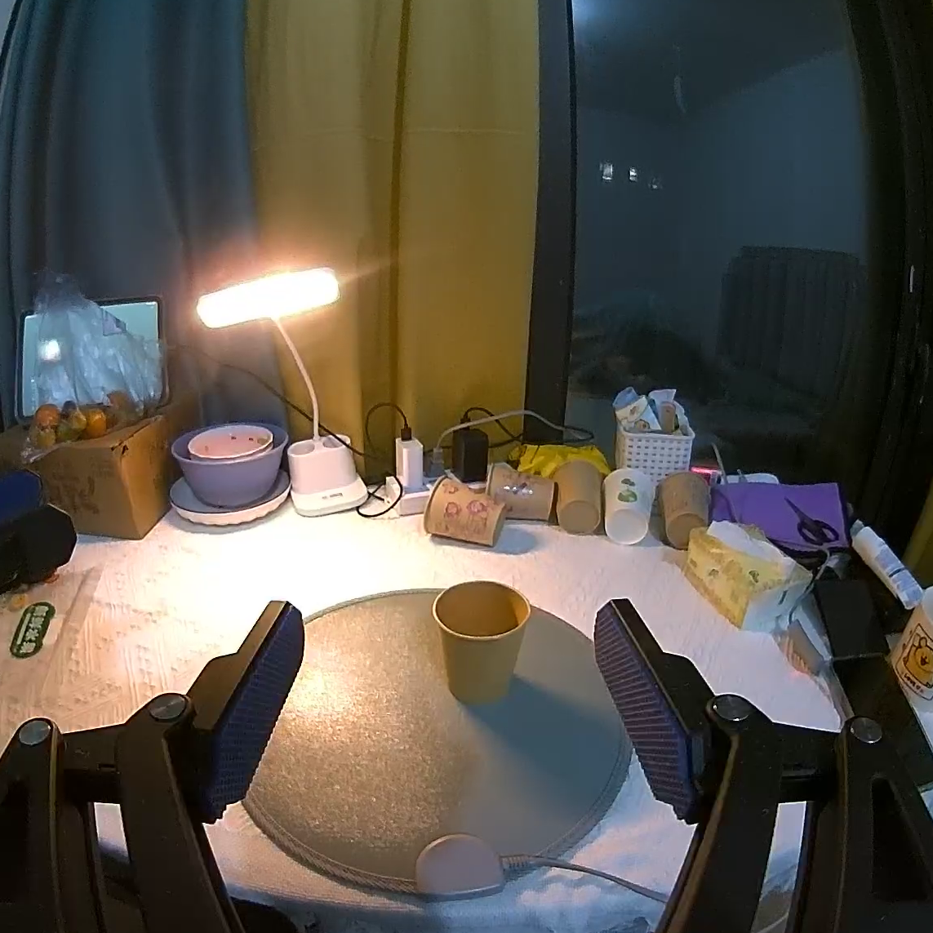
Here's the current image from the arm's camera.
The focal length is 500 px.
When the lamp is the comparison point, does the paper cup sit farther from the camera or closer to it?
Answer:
closer
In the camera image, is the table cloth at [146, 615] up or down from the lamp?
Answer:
down
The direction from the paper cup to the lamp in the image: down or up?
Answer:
up
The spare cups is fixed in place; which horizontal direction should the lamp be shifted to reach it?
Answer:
right
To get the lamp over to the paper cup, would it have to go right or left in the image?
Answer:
right
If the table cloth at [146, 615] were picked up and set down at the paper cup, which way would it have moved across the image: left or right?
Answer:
right
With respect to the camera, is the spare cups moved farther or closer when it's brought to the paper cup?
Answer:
closer
